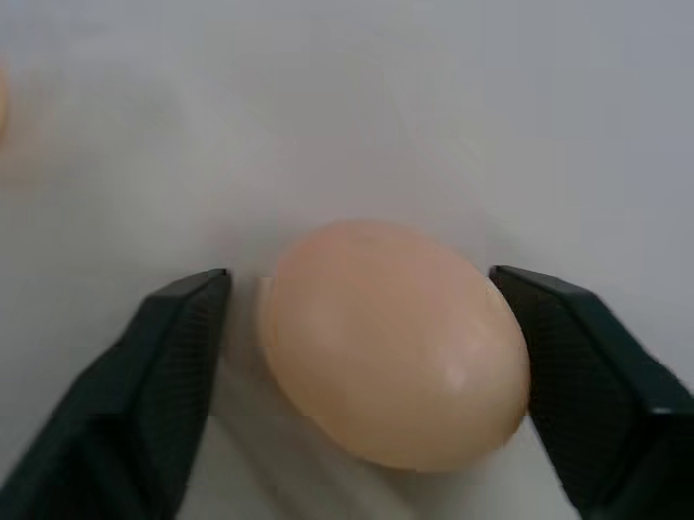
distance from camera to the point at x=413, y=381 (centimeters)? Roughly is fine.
6
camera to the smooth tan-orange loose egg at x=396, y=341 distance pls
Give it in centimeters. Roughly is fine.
7
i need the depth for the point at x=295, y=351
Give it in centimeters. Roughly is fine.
7
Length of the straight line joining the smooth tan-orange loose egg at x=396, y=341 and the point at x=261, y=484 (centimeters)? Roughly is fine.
4
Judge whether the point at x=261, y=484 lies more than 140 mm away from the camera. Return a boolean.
false
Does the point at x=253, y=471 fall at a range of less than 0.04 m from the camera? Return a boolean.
false
